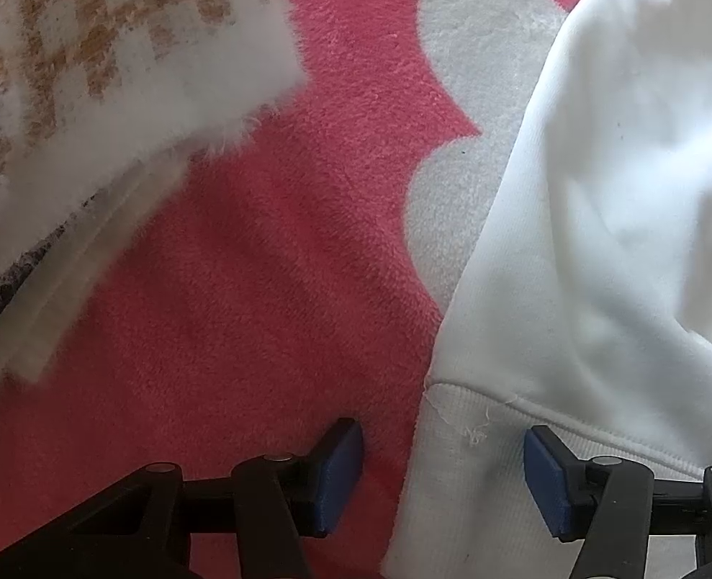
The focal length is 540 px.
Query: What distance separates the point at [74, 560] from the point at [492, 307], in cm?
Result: Approx. 13.6 cm
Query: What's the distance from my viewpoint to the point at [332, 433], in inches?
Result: Approx. 5.1 in
